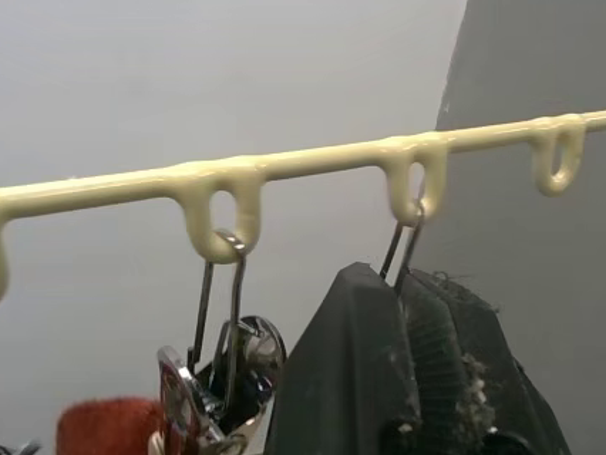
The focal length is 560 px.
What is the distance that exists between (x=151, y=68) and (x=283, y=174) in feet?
2.02

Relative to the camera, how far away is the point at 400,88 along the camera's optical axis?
0.80 metres

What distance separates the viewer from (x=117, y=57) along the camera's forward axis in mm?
654

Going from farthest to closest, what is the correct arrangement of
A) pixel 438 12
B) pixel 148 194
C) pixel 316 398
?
pixel 438 12, pixel 148 194, pixel 316 398

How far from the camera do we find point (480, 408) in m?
0.06

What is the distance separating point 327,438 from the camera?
61 mm

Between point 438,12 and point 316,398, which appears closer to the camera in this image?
point 316,398

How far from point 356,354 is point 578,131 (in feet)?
0.29

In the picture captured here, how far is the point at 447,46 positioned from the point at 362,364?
2.652 ft

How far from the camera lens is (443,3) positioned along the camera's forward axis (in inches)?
30.66

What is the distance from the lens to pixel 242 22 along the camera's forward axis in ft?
2.26

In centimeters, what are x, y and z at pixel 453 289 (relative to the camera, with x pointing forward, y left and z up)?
(8.6, -2.3, -1.0)

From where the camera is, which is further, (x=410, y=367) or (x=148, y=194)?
(x=148, y=194)

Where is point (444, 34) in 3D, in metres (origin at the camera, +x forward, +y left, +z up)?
(0.795, -0.202, 0.274)

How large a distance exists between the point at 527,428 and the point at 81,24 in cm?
66.6

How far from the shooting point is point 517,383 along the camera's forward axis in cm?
6.9

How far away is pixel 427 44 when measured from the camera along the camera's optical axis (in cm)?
79.1
